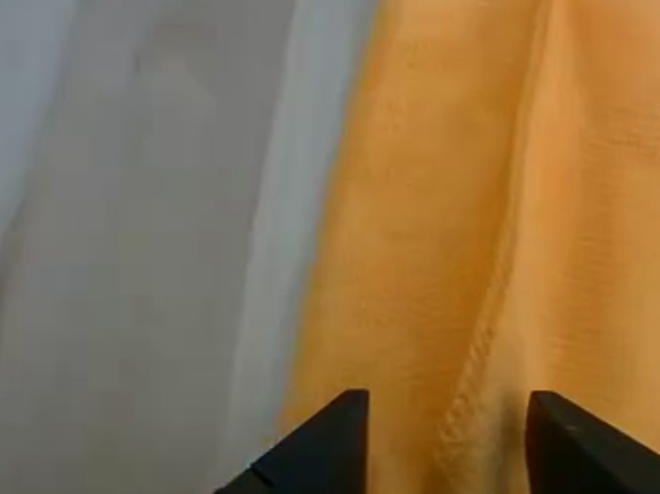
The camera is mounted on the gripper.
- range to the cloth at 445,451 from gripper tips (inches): 0.3
